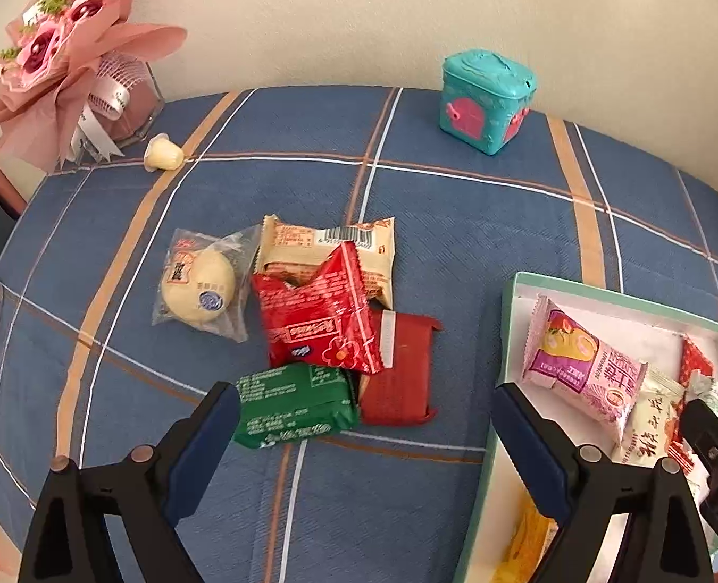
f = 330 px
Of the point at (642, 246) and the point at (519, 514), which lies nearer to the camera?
point at (519, 514)
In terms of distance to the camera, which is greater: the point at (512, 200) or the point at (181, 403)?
point at (512, 200)
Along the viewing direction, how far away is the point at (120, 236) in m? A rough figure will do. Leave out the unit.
0.28
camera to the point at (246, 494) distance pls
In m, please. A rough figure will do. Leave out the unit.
0.17
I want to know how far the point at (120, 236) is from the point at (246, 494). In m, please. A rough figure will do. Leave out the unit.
0.28
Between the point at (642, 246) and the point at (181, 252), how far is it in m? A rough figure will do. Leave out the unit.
0.41
